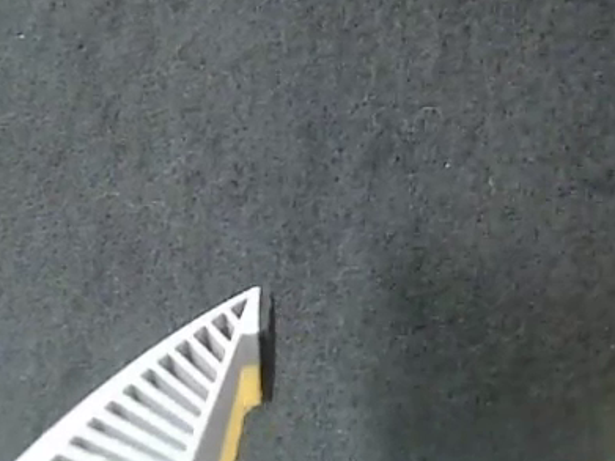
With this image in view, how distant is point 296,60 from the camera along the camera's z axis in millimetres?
164

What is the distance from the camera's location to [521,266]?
143 mm

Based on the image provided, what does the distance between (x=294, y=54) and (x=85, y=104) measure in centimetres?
5.6

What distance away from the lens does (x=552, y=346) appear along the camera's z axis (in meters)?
0.139

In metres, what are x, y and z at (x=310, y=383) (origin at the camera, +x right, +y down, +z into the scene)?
(0.001, 0.032, 0.152)

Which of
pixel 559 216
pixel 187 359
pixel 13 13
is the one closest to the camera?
pixel 187 359

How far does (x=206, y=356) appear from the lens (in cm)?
11.1

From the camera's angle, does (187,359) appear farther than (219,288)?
No

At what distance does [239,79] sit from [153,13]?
31 millimetres

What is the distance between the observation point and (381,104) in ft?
0.514

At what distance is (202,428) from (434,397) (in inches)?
2.44

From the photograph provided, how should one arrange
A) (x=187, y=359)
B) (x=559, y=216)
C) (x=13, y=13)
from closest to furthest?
1. (x=187, y=359)
2. (x=559, y=216)
3. (x=13, y=13)

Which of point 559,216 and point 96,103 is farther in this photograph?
point 96,103

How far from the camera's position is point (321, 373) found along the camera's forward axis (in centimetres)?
15.2

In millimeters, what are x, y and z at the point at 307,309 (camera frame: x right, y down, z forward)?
(0, 17, 155)

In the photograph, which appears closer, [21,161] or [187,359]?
[187,359]

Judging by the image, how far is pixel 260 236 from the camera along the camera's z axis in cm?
16.1

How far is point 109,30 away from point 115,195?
4.4 cm

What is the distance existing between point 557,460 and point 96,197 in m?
0.117

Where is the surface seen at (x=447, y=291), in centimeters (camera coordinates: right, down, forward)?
(2.8, 1.2, 14.6)

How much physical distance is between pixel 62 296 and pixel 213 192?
0.046 meters

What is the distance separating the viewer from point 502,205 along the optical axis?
5.74 inches

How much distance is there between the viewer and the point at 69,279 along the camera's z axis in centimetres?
17.5
